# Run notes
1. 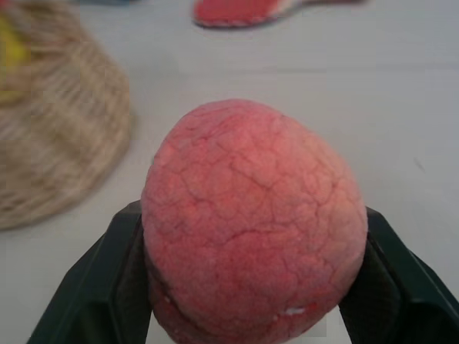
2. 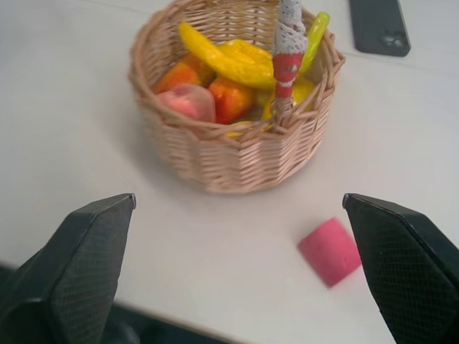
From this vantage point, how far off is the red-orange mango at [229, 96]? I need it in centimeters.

31.5

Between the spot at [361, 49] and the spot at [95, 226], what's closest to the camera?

spot at [95, 226]

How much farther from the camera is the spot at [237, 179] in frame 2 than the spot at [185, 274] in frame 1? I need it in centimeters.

21.4

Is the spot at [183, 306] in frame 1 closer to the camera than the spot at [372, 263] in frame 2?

Yes.

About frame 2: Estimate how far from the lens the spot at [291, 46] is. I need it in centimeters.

18.6

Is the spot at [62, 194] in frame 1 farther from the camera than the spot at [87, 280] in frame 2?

Yes.

